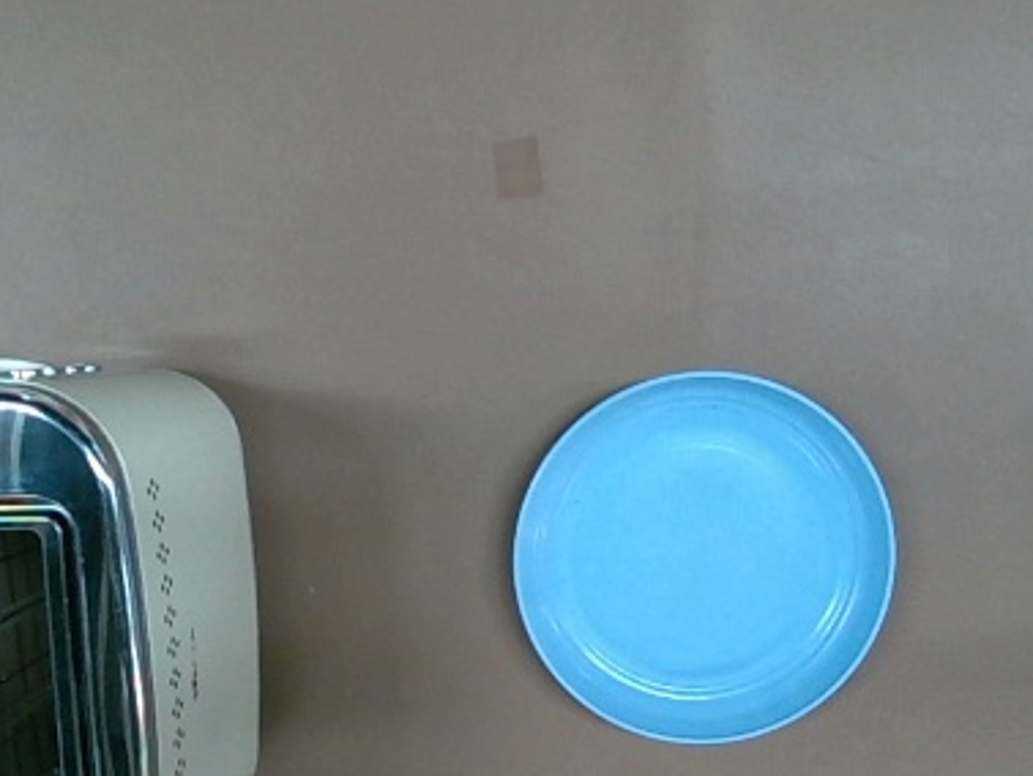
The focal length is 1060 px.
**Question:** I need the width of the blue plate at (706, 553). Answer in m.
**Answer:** 0.199 m

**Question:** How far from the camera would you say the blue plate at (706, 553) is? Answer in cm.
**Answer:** 56.9 cm

